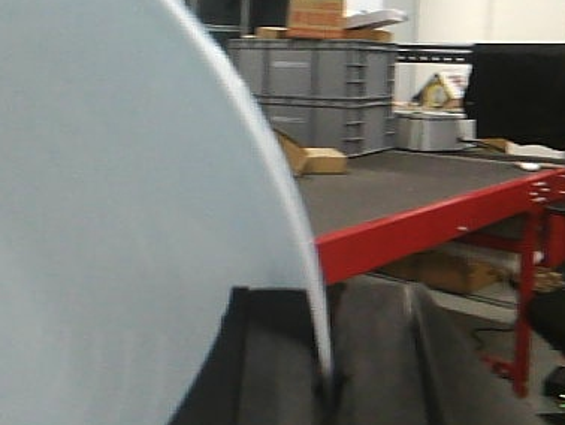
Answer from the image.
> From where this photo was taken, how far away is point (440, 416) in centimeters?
8.3
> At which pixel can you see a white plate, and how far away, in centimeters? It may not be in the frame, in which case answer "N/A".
(26, 175), 14.7 cm
